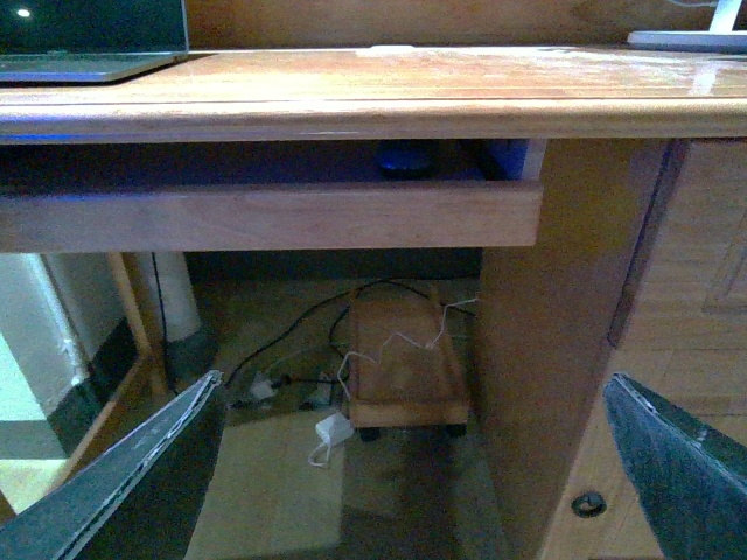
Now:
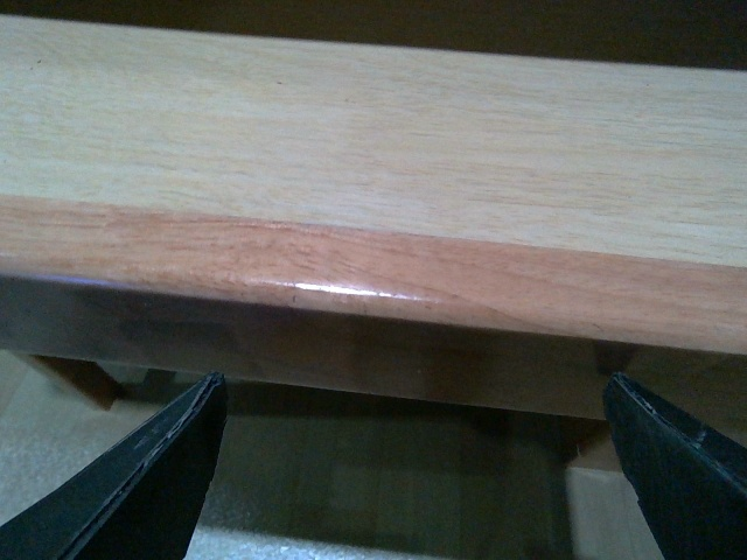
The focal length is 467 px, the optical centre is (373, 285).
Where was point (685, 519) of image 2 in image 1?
on the gripper
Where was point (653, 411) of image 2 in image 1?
on the gripper
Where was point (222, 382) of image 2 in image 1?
on the gripper
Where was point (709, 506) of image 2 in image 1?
on the gripper
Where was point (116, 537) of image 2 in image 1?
on the gripper
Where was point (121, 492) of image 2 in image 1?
on the gripper
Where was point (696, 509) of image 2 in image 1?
on the gripper
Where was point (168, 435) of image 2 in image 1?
on the gripper
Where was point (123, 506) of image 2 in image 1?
on the gripper
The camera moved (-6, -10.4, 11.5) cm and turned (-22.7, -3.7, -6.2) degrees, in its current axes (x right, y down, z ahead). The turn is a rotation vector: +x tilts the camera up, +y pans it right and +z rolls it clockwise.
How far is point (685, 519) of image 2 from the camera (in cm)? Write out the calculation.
Same point in image 1: it moves with the camera, so can't triangulate
Estimated depth ≈ 7.9 cm
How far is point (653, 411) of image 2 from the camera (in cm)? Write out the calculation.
Same point in image 1: it moves with the camera, so can't triangulate
Estimated depth ≈ 8.6 cm
